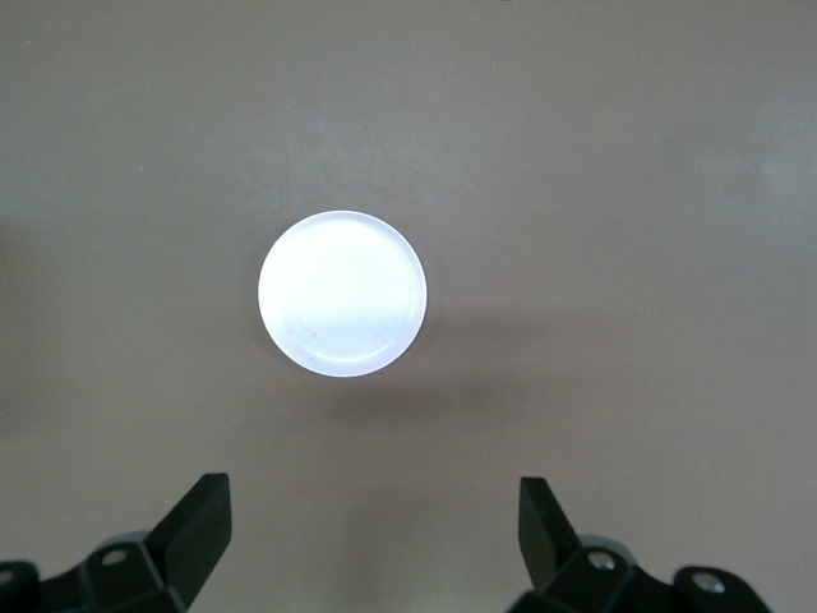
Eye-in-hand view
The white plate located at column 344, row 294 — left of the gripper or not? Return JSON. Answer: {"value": true}
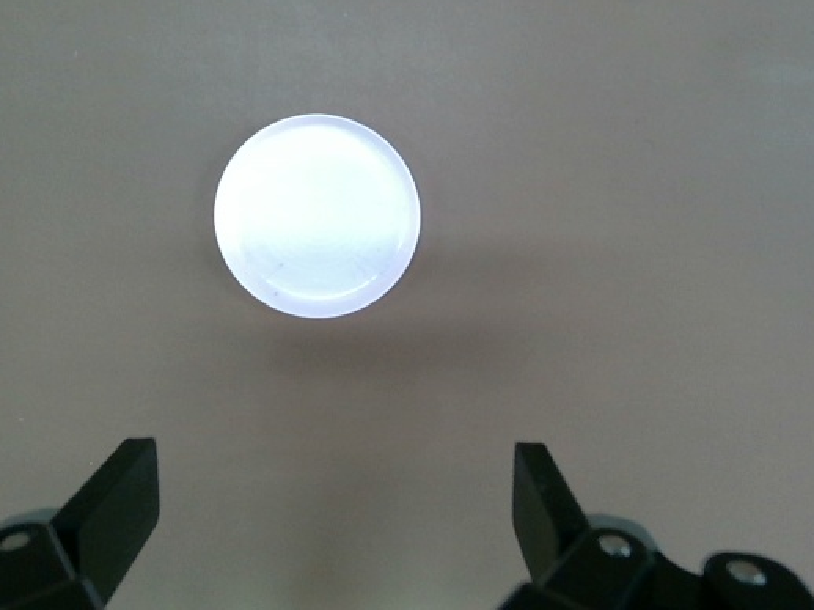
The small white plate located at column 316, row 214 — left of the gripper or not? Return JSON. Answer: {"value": true}
